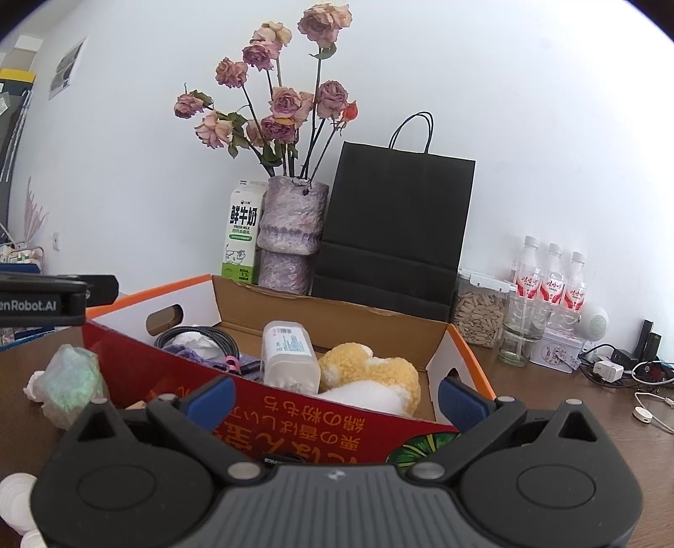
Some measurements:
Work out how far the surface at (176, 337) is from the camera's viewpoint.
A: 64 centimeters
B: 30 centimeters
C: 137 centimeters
B
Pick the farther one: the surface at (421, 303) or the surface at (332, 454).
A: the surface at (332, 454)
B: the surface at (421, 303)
B
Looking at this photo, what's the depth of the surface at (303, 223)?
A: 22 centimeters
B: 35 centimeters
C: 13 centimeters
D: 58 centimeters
D
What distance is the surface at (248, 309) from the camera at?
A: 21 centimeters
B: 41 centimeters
B
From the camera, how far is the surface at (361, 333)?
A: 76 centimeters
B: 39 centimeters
B
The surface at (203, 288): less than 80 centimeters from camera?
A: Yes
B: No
A
